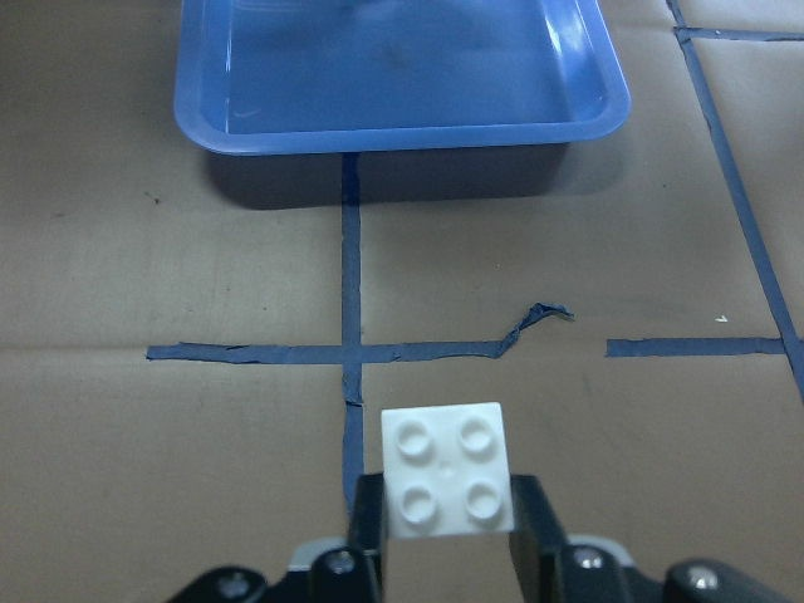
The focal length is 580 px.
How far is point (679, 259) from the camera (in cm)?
33.6
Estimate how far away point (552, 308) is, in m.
0.314
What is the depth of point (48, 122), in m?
0.349
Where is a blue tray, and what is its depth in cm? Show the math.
Position in the image: (280, 76)
Edge pixels: (177, 77), (622, 77)
Size in the image = 622 - 177 = 445 px
True size ≈ 26.3 cm
Distance from the camera = focal length · true size / size in the image = 580 · 26.3 / 445 = 34.3 cm
